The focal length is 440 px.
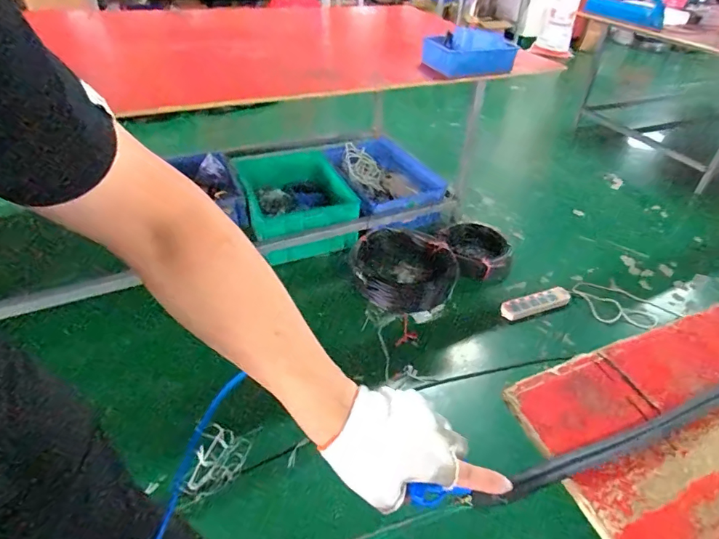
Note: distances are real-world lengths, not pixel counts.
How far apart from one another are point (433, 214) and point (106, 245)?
1712mm

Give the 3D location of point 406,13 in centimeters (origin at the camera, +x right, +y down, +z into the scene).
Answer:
(26.9, -144.8, 247.9)

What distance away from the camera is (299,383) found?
0.396m

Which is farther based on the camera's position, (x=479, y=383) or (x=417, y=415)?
(x=479, y=383)

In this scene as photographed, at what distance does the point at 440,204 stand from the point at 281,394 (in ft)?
5.557

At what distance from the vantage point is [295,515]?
3.721ft

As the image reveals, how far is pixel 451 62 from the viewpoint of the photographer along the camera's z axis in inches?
55.90

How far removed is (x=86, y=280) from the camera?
51.4cm

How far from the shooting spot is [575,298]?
1.657 meters

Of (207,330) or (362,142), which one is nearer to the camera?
(207,330)

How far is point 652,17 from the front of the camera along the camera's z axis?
1971 mm

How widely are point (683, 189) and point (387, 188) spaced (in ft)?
5.436

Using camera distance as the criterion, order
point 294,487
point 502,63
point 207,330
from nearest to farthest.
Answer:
point 207,330 → point 294,487 → point 502,63

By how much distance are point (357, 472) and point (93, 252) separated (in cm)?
36.3

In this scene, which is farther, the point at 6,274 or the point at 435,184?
the point at 435,184

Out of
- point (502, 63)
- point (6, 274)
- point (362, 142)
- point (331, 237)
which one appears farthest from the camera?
point (362, 142)

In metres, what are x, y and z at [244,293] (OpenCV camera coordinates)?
(-0.098, 0.021, 0.394)

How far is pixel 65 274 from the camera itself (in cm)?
50.0

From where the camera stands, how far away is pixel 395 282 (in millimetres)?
1761

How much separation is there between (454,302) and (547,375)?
118.5cm

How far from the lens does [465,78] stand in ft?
4.674

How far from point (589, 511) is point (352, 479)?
22.5cm

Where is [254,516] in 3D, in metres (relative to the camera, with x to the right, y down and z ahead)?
(-0.259, 0.617, 1.132)
